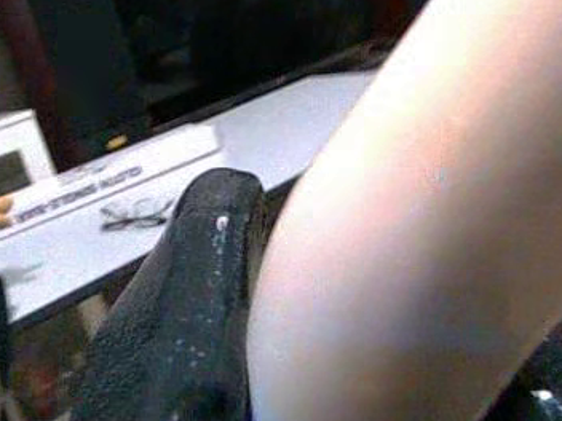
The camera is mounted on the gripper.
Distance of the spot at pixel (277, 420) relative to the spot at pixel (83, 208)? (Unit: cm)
~118.4 cm

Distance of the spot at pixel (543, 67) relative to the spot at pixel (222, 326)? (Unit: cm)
~4.3 cm

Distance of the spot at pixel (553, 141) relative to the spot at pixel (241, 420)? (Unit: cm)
~4.3 cm

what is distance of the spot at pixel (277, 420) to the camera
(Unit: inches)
~2.6 in

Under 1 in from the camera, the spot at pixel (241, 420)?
no

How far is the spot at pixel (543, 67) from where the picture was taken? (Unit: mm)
~68 mm

